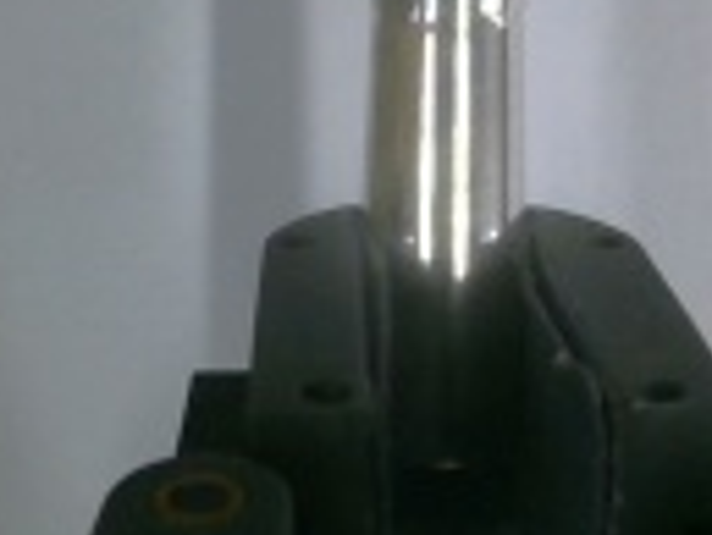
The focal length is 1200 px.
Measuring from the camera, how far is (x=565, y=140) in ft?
0.531

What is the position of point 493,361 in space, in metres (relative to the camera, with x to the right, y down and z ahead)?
(0.010, 0.007, 0.088)

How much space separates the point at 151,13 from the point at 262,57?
0.016 m

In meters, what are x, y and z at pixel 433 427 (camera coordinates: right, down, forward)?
(0.006, 0.012, 0.089)

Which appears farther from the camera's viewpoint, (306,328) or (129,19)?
(129,19)

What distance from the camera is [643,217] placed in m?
0.161

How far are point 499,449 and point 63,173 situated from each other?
0.089 metres

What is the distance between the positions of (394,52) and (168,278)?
0.259ft

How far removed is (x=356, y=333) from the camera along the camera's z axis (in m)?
0.079

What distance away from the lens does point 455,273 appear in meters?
0.087

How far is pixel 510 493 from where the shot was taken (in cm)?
8.9

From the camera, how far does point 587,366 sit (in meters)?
0.076

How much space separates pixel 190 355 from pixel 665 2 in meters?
0.080

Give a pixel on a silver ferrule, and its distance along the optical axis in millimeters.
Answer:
(438, 41), 84 millimeters

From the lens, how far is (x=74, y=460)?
0.511 ft

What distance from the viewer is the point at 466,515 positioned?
0.089 metres
